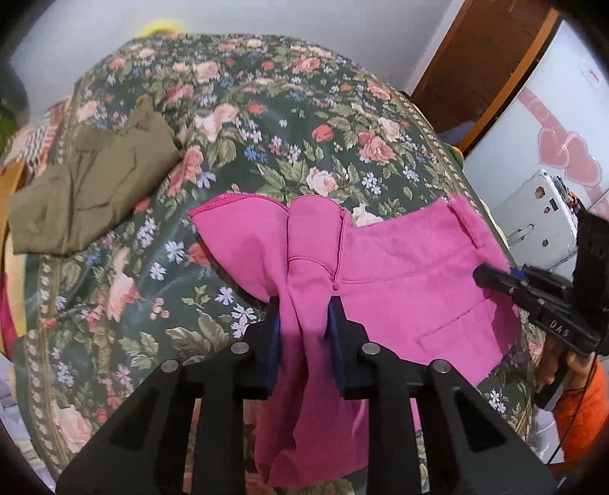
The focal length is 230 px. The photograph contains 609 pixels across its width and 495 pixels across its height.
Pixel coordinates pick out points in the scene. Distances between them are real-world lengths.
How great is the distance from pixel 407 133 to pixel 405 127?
0.043 feet

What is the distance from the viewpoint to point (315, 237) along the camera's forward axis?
0.452ft

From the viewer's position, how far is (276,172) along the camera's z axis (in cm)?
21.9

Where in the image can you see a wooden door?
(480, 65)

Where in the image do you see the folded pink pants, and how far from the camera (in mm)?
(400,274), 165 mm

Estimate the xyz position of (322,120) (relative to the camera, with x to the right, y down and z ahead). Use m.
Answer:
(0.021, -0.156, 0.262)

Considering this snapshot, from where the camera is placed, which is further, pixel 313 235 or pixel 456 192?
pixel 456 192

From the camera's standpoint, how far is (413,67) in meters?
1.56

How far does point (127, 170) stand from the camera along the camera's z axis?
0.21 metres

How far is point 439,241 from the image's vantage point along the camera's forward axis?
18.0cm

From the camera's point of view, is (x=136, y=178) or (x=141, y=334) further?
(x=136, y=178)

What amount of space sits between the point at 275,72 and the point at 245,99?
0.20 m

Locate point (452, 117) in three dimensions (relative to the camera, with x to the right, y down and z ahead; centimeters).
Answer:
(126.6, -110.5, 149.1)

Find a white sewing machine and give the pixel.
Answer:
(541, 225)

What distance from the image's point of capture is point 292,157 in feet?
0.77

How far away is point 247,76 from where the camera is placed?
0.35m

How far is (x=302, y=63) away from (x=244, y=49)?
15.1cm

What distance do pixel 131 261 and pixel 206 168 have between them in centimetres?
10.0

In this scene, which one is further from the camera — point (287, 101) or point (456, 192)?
point (456, 192)

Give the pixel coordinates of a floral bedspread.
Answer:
(267,126)

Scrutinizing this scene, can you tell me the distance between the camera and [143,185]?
0.20 meters
